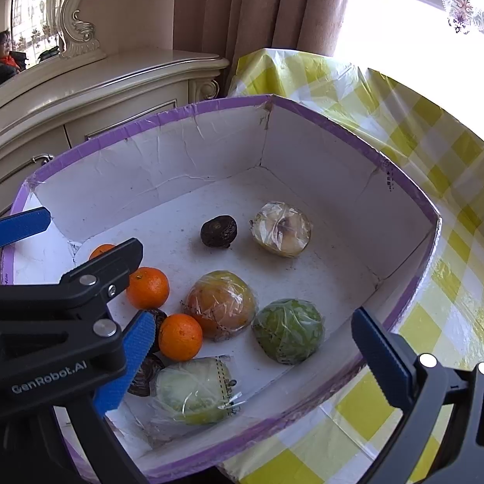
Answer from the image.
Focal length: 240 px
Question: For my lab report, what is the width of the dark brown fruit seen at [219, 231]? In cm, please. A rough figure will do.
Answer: 4 cm

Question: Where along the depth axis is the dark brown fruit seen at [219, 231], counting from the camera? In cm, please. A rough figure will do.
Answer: 24 cm

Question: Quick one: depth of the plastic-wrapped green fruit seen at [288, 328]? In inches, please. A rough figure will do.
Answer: 7 in

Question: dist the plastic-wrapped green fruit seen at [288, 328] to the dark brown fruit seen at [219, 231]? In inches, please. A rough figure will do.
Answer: 5 in

